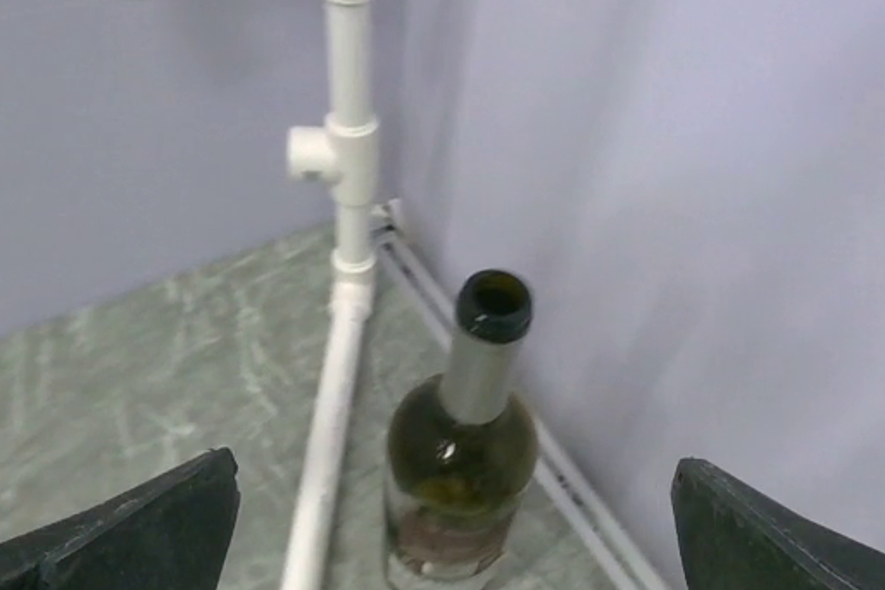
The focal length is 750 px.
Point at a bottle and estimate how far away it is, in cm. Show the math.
Position in the image: (463, 433)
Edges: (389, 435), (537, 445)
Span in the image = sqrt((537 - 389)**2 + (445 - 435)**2) = 148 px
Actual span ~ 7.0 cm
Distance from the camera = focal length * actual span / span in the image = 750 * 7.0 / 148 = 35.5 cm
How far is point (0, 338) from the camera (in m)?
0.565
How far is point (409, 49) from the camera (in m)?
0.573
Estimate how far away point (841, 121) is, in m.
0.302
